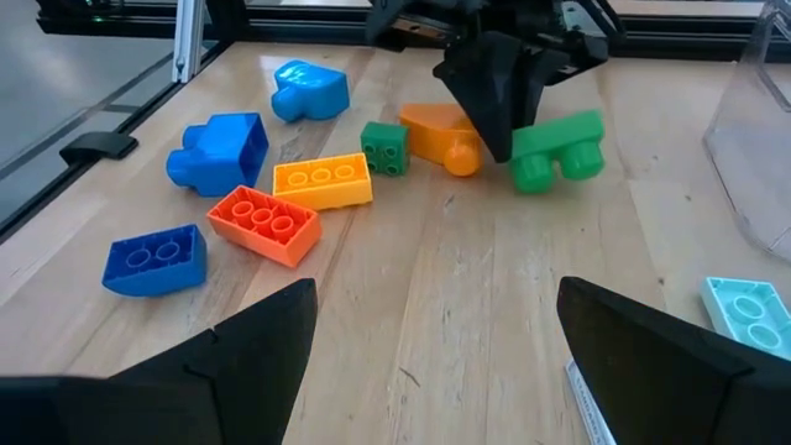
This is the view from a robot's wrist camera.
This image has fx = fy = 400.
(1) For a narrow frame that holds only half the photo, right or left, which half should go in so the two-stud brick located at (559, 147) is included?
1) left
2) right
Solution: 2
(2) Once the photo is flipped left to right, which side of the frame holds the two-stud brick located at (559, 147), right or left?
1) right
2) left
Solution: 2
